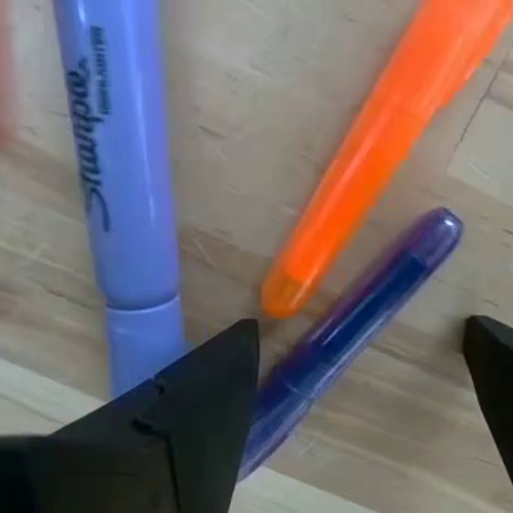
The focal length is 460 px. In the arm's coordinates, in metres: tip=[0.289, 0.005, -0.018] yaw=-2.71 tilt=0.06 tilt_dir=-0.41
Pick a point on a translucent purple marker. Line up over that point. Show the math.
Translucent purple marker: at (354, 328)
Going straight down, the gripper lands at: (371, 336)
Offset right in the picture ≈ -0.004 m
Offset up in the picture ≈ 0.005 m
Picture right, in the arm's axes = (cos(yaw), sin(yaw)) = (cos(-2.71), sin(-2.71)) = (-0.908, -0.418)
Picture up, in the arm's axes = (-sin(yaw), cos(yaw)) = (0.418, -0.908)
Move = offset right × picture right + offset up × picture up = -0.004 × (-0.908, -0.418) + 0.005 × (0.418, -0.908) = (0.006, -0.003) m
Goal = tip + move = (0.289, 0.005) + (0.006, -0.003) = (0.295, 0.002) m
Distance to move = √(0.006² + (-0.003)²) = 0.007 m
Lined up before the move (within 0.02 m)? 0.007 < 0.02, so yes
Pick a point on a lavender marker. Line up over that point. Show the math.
Lavender marker: at (111, 171)
Going straight down, the gripper lands at: (371, 336)
Offset right in the picture ≈ -0.048 m
Offset up in the picture ≈ 0.041 m
Picture right, in the arm's axes = (cos(yaw), sin(yaw)) = (cos(-2.71), sin(-2.71)) = (-0.908, -0.418)
Picture up, in the arm's axes = (-sin(yaw), cos(yaw)) = (0.418, -0.908)
Move = offset right × picture right + offset up × picture up = -0.048 × (-0.908, -0.418) + 0.041 × (0.418, -0.908) = (0.061, -0.017) m
Goal = tip + move = (0.289, 0.005) + (0.061, -0.017) = (0.350, -0.012) m
Distance to move = √(0.061² + (-0.017)²) = 0.063 m
Lined up before the move (within 0.02 m)? 0.063 ≥ 0.02, so no
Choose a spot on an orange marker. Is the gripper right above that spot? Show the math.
Orange marker: at (396, 143)
Going straight down, the gripper lands at: (371, 336)
Offset right in the picture ≈ 0.003 m
Offset up in the picture ≈ 0.045 m
Picture right, in the arm's axes = (cos(yaw), sin(yaw)) = (cos(-2.71), sin(-2.71)) = (-0.908, -0.418)
Picture up, in the arm's axes = (-sin(yaw), cos(yaw)) = (0.418, -0.908)
Move = offset right × picture right + offset up × picture up = 0.003 × (-0.908, -0.418) + 0.045 × (0.418, -0.908) = (0.016, -0.042) m
Goal = tip + move = (0.289, 0.005) + (0.016, -0.042) = (0.305, -0.037) m
Distance to move = √(0.016² + (-0.042)²) = 0.045 m
Lined up (within 0.02 m)? 0.045 ≥ 0.02, so no
